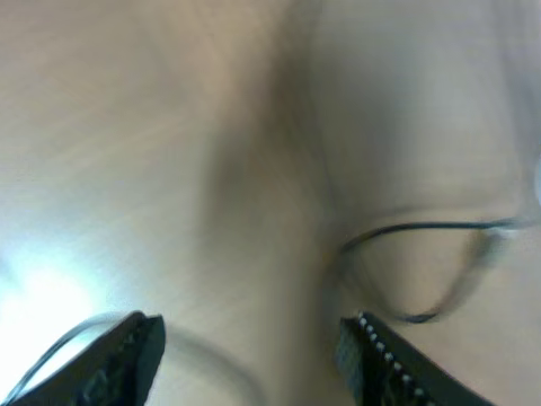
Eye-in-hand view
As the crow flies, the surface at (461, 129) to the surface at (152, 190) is twenty-six centimetres.
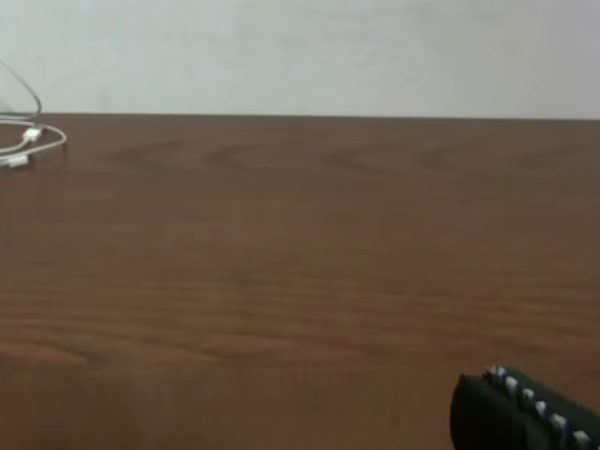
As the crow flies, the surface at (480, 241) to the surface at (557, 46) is thirty-one centimetres.
